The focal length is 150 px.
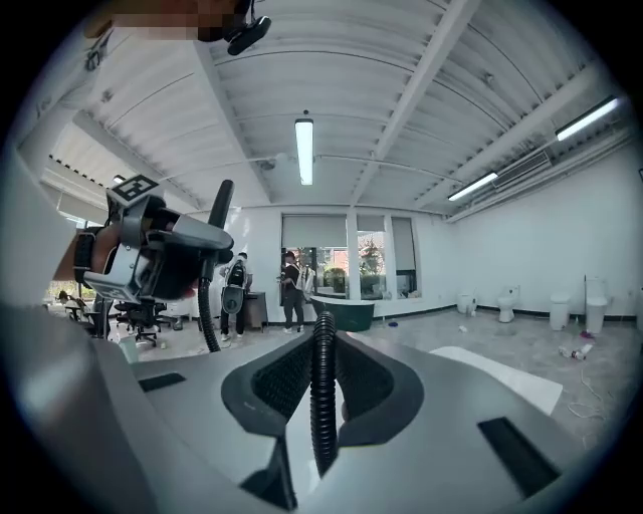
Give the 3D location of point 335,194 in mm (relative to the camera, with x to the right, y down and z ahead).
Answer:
(219, -1432, 3201)

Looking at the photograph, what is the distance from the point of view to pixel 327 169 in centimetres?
238.2

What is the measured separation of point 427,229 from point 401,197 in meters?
1.20

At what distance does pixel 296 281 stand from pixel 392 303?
2249mm

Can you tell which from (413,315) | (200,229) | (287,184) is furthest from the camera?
(413,315)

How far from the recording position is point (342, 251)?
3522 millimetres

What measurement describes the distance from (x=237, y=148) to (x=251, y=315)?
2779 mm

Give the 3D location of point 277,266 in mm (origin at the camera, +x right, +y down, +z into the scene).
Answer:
(-1026, 168, 3198)

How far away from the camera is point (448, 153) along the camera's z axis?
1.69m

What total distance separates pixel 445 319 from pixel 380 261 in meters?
2.00

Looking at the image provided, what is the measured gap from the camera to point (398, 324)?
2804 millimetres

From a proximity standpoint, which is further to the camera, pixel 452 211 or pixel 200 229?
pixel 452 211

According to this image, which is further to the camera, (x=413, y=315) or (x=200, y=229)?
(x=413, y=315)

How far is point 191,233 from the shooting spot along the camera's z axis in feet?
0.47

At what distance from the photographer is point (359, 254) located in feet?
11.55

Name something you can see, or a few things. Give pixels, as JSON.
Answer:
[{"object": "hose", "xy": [322, 340]}]

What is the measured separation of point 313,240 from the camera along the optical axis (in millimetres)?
3496

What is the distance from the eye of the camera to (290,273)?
283.4 centimetres
